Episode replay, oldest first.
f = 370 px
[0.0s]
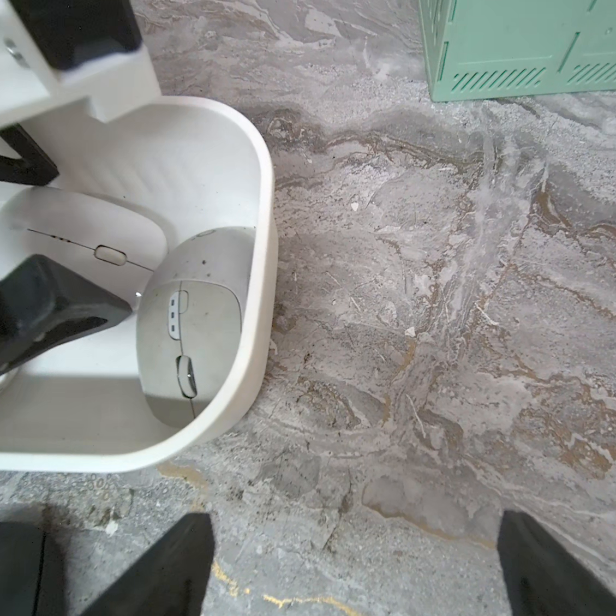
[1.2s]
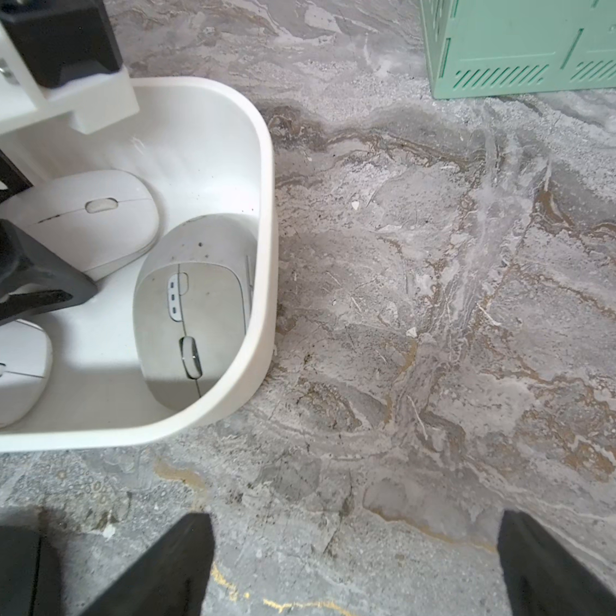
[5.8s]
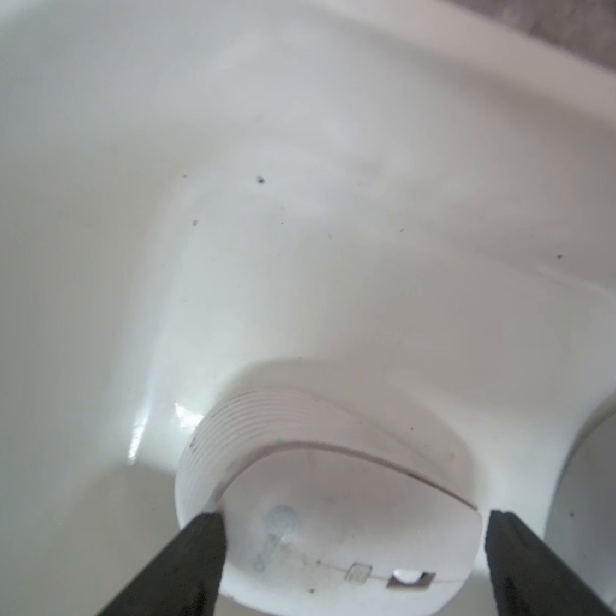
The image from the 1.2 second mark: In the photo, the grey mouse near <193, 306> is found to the left of the gripper.
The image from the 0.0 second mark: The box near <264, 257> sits eleven centimetres from the gripper's fingertips.
